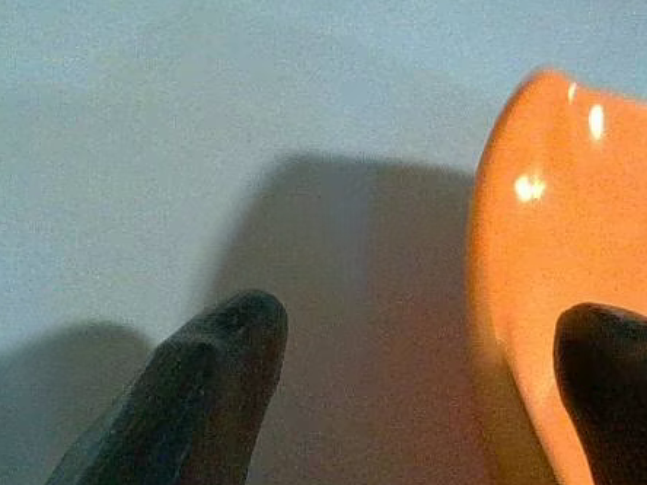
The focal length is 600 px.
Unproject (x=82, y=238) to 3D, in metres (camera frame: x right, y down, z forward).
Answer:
(-0.051, -0.001, 0.129)

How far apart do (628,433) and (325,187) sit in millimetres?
111

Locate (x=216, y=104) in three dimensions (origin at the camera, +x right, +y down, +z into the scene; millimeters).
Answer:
(-30, -39, 171)

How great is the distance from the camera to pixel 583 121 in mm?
151

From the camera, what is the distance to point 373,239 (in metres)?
0.164

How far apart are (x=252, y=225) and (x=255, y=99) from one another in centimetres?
4.7

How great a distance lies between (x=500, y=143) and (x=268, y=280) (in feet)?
0.207

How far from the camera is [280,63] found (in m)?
0.194

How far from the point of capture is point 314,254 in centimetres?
15.4

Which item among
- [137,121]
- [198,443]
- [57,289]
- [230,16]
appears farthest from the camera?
[230,16]

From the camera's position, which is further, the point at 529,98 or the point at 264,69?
the point at 264,69

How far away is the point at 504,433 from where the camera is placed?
86 millimetres

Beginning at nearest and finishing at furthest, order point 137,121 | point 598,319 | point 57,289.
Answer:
point 598,319, point 57,289, point 137,121

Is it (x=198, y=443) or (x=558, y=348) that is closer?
(x=198, y=443)

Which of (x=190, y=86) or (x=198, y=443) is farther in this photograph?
(x=190, y=86)

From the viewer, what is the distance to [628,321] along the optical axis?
0.085 m

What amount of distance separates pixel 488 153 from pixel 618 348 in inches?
2.36

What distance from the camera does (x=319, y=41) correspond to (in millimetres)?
210

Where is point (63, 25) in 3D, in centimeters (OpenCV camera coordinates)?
(-6.9, -5.8, 16.4)

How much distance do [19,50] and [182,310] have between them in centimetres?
8.0

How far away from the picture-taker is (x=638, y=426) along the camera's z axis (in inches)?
2.81

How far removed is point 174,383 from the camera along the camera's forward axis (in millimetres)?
70

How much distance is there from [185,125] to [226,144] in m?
0.012
